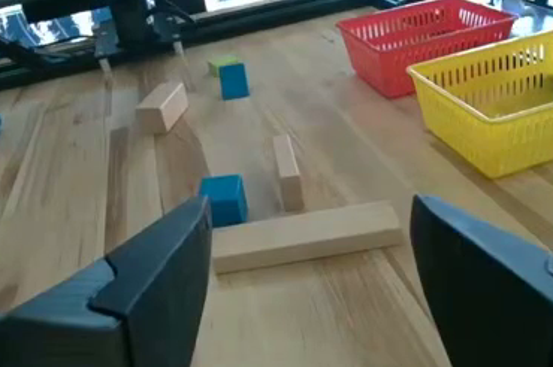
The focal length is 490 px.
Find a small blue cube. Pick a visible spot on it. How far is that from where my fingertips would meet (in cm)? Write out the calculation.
Where the fingertips would meet: pixel (315, 216), depth ≈ 10.9 cm
Small blue cube: pixel (223, 188), depth ≈ 33.9 cm
Forward = object depth − fingertip depth = 33.9 − 10.9 = 23.0 cm
Right of the fingertips ≈ -4.2 cm
Down from the fingertips ≈ 2.0 cm
Distance = √(forward² + right² + down²) = √(23.0² + (-4.2)² + 2.0²) = 23.5 cm
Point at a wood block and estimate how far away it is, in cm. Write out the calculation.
Location: (263, 243)
Opposite edges: (302, 215), (309, 258)
Size in the image = √((309 − 302)² + (258 − 215)²) = 44 px
True size ≈ 2.9 cm
Depth = focal length × true size ÷ size in the image = 490 × 2.9 ÷ 44 = 32.3 cm
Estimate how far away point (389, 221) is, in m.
0.31
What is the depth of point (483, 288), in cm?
7.5
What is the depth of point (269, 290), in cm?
29.2
